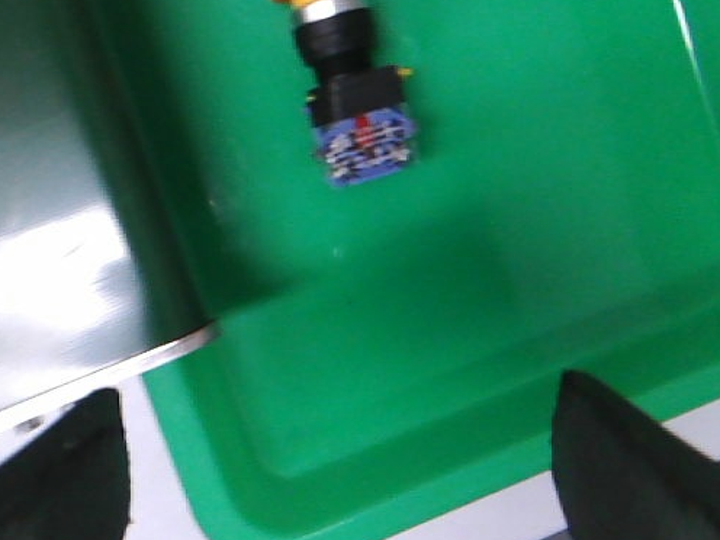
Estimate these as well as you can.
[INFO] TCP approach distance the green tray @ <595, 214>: 178 mm
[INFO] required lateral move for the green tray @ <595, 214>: right
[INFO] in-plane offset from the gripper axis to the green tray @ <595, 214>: right: 101 mm; down: 21 mm
